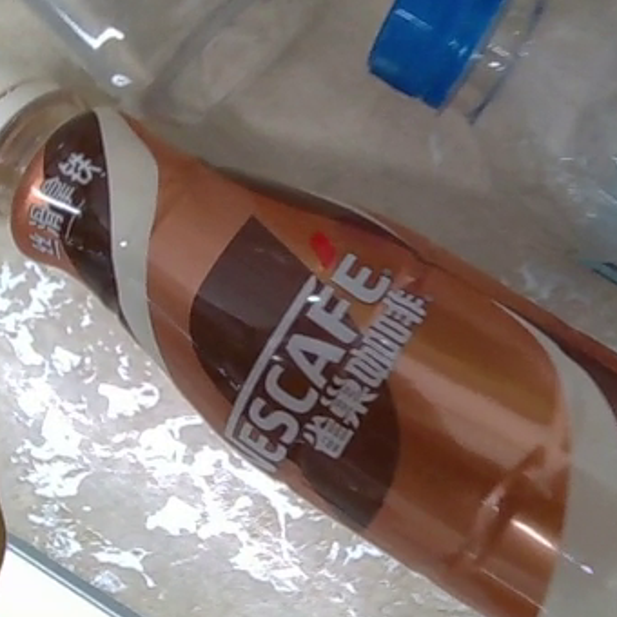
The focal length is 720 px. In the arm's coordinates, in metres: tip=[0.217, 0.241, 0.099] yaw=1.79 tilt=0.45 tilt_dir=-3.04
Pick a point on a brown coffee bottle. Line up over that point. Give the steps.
Brown coffee bottle: pixel (380, 420)
Where the gripper would land: (353, 446)
Gap right in the image ≈ 0.005 m
Gap up in the image ≈ 0.004 m
Image right, in the arm's axes = (cos(yaw), sin(yaw)) = (cos(1.79), sin(1.79)) = (-0.217, 0.976)
Image up, in the arm's axes = (-sin(yaw), cos(yaw)) = (-0.976, -0.217)
Move = gap right · image right + gap up · image up = 0.005 · (-0.217, 0.976) + 0.004 · (-0.976, -0.217) = (-0.005, 0.004) m
New position = tip + move = (0.217, 0.241) + (-0.005, 0.004) = (0.212, 0.245) m
Distance to move = √((-0.005)² + 0.004²) = 0.006 m
Lined up before moving (within 0.02 m)? 0.006 < 0.02, so yes
